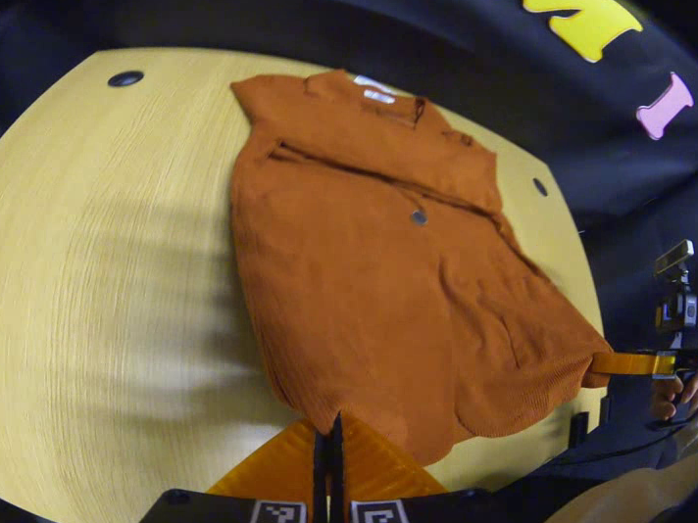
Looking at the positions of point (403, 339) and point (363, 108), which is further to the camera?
point (363, 108)

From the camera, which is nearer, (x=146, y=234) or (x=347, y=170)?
(x=146, y=234)

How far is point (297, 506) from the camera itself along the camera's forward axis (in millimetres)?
58

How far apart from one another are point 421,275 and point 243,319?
20.7 cm

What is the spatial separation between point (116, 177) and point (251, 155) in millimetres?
156

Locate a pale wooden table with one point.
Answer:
[79,295]

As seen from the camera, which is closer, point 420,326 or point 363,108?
point 420,326

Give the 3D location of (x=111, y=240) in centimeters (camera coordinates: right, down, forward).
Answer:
(-22.4, -3.0, 23.6)

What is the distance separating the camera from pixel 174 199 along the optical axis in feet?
0.910

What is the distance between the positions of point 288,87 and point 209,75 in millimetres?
123

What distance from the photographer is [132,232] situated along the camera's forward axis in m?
0.248

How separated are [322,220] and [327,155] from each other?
10.9 centimetres

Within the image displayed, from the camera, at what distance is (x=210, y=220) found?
11.37 inches

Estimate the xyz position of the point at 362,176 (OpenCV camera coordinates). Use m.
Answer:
(0.018, -0.125, 0.393)

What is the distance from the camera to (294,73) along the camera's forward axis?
43.0 centimetres

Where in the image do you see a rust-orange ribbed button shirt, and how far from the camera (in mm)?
[383,265], 345 mm

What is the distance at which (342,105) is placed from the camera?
0.438m

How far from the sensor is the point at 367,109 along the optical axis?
18.28 inches

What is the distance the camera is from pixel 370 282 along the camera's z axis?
0.327 m
